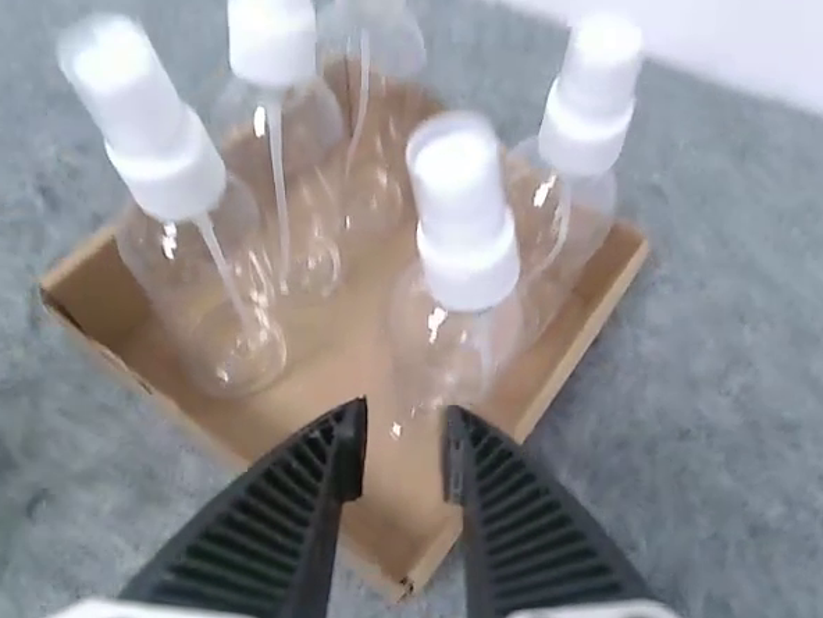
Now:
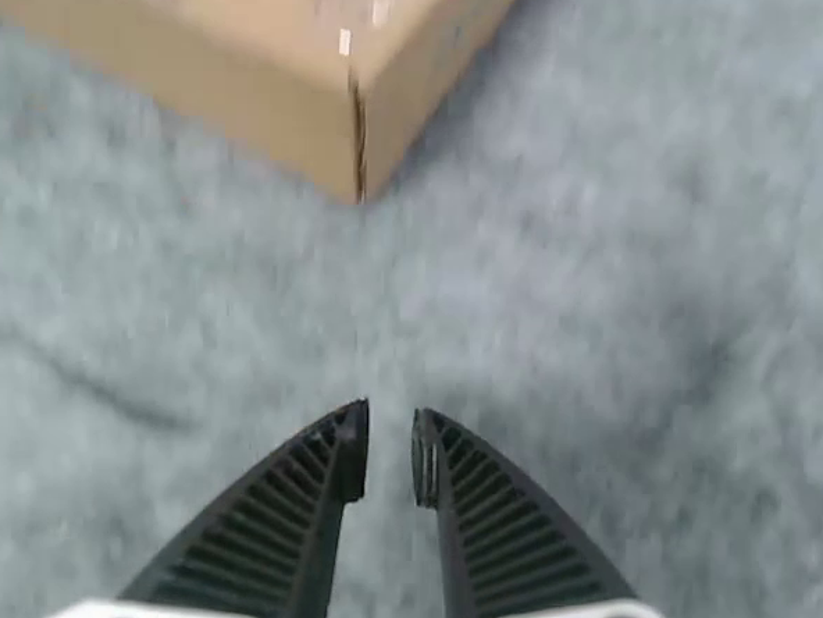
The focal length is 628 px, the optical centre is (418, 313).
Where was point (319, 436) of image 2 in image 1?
on the gripper
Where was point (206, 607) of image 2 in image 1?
on the gripper
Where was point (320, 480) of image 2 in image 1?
on the gripper
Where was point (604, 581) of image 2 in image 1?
on the gripper
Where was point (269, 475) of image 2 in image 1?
on the gripper
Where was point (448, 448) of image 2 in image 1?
on the gripper
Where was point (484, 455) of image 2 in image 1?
on the gripper
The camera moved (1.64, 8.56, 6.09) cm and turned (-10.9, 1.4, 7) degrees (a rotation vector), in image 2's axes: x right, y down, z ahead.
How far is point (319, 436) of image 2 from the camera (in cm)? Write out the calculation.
In image 1: it moves with the camera, so can't triangulate
Depth by eye ≈ 11.7 cm
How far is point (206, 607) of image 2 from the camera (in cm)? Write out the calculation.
In image 1: it moves with the camera, so can't triangulate
Depth by eye ≈ 7.9 cm
